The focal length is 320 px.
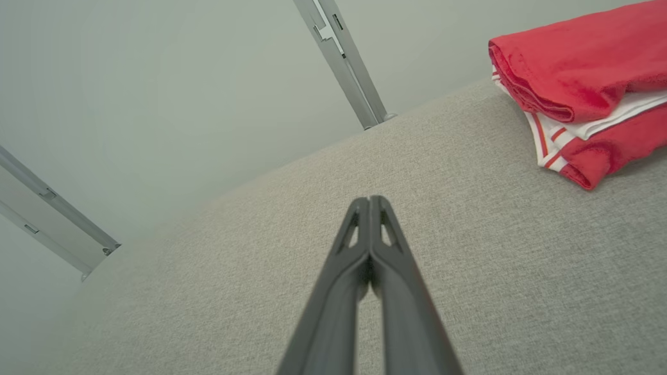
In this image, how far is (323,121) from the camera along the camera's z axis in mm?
819

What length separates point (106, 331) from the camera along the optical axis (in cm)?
40.3

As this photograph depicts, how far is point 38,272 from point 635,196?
51.18 inches

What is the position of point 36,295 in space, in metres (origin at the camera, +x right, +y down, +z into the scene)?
(-0.825, 0.302, 0.910)

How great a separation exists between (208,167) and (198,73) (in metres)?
0.27

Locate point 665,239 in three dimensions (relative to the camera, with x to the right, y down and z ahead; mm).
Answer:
(187, 30, 159)

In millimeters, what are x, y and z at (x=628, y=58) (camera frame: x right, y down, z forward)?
(219, -96, 210)

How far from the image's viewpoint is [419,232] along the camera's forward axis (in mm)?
253

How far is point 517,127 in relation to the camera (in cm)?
28.7

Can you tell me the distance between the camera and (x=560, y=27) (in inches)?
10.81

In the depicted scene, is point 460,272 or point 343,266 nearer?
point 343,266

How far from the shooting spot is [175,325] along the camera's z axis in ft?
1.09

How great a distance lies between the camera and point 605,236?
17.8 centimetres

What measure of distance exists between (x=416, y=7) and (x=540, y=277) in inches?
25.37

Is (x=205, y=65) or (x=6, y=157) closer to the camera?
(x=205, y=65)

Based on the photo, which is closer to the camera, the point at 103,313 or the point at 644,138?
the point at 644,138

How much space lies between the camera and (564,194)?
210 millimetres

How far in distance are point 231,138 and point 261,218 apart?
20.65 inches

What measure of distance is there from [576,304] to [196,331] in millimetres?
309

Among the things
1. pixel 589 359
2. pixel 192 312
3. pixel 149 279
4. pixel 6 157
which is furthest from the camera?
pixel 6 157

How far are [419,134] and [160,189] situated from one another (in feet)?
2.92

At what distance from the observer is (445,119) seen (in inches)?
14.54

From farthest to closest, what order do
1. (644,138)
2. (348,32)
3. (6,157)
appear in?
(6,157) > (348,32) > (644,138)
